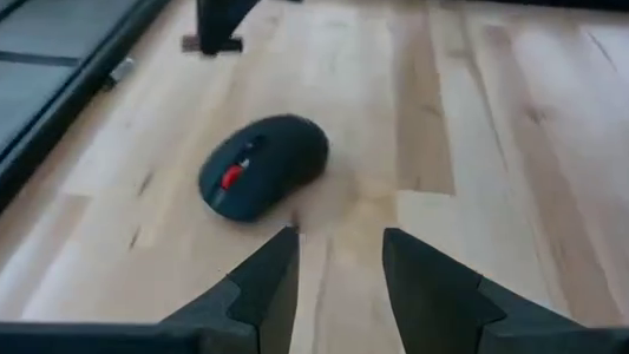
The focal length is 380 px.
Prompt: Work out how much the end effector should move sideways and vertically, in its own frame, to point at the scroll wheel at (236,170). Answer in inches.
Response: 2 in left, then 1 in down

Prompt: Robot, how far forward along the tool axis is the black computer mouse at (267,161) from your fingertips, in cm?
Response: roughly 15 cm

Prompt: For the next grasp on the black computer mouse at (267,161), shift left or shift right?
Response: left

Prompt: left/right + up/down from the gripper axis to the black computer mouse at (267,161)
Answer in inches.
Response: 2 in left, then 1 in down

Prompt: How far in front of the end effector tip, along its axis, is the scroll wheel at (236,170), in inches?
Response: roughly 6 in

